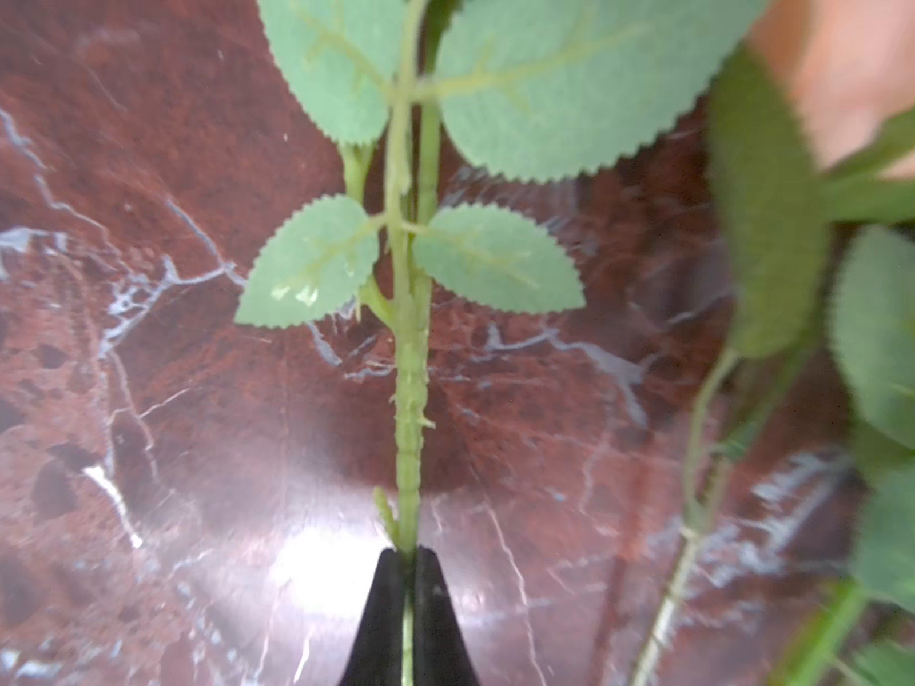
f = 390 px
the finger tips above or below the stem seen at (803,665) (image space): Above
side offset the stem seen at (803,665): Right by 0.114 m
